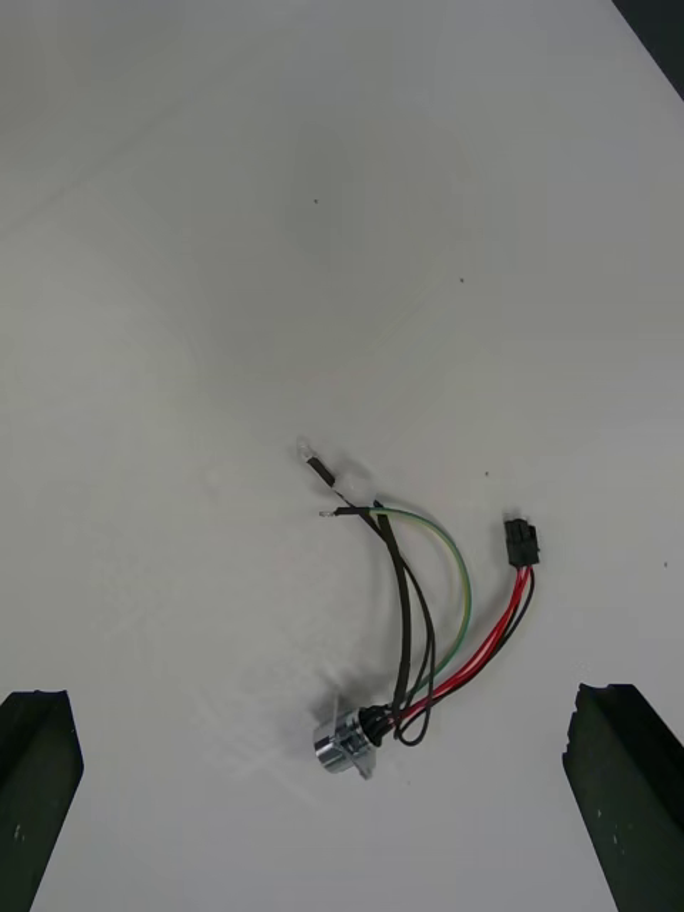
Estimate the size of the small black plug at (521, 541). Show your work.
Physical span ≈ 2.7 cm
Endpoints: (520, 518), (524, 567)
Span in pixels = sqrt((524 - 520)^2 + (567 - 518)^2) = 49 px
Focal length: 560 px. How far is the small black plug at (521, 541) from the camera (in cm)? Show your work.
Distance = focal length * physical span / span in pixels = 560 * 2.7 / 49 = 30.9 cm
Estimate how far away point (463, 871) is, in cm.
31.8
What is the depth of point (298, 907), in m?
0.31
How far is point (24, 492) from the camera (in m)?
0.30
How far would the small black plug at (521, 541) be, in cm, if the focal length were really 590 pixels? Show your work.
Distance = focal length * physical span / span in pixels = 590 * 2.7 / 49 = 32.5 cm
